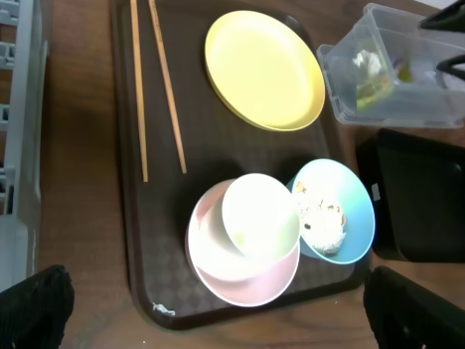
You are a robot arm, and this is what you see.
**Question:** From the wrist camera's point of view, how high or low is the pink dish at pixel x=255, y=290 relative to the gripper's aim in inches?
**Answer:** Down 6.6 in

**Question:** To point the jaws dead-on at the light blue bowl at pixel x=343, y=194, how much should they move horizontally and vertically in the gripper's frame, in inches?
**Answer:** Right 6.5 in / down 5.4 in

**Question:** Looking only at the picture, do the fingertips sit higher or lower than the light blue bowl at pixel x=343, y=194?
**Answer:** Lower

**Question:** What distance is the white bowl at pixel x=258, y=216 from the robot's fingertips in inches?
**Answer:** 7.2 in

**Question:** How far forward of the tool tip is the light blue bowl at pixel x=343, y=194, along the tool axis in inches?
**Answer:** 11.4 in

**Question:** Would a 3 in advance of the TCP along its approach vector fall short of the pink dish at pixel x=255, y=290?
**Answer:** Yes

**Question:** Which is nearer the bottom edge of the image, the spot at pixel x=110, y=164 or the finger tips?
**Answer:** The finger tips

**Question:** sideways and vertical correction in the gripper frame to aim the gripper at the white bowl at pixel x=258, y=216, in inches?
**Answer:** Right 1.4 in / down 3.3 in

